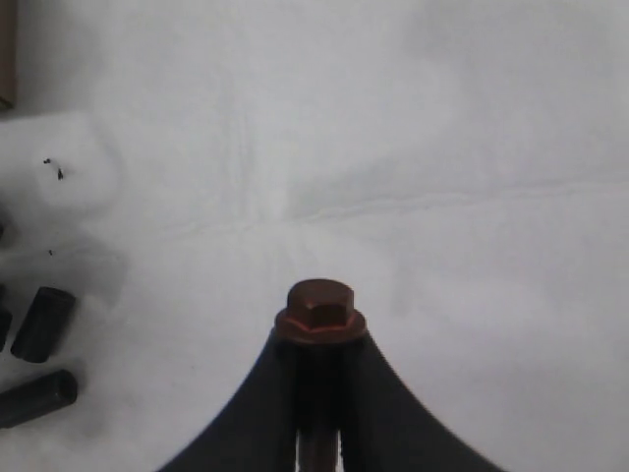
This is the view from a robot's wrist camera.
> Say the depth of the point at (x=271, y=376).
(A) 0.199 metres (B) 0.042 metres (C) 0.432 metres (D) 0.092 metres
D
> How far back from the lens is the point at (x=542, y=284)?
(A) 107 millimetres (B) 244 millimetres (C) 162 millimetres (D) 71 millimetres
B
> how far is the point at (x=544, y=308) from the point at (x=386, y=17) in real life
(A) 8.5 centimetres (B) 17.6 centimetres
B
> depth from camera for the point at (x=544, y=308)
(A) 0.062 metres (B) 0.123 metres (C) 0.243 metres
C
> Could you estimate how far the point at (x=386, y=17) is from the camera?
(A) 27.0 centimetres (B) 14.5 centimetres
A
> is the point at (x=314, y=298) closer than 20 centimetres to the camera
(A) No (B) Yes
B
